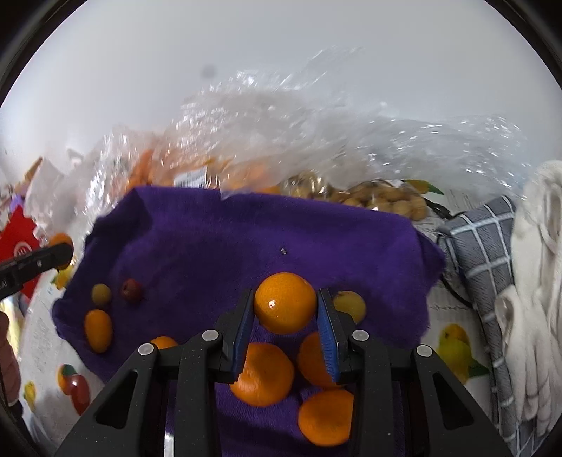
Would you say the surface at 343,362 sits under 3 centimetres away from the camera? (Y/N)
N
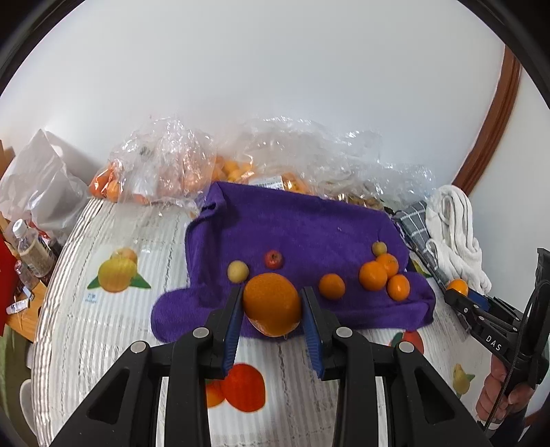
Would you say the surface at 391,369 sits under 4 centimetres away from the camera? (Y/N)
N
